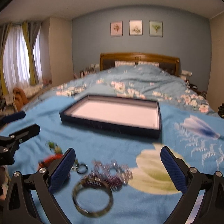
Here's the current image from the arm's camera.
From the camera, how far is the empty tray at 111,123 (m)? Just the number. 0.253
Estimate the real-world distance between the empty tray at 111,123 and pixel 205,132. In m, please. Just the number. 0.292
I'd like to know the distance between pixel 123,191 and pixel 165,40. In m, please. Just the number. 2.551
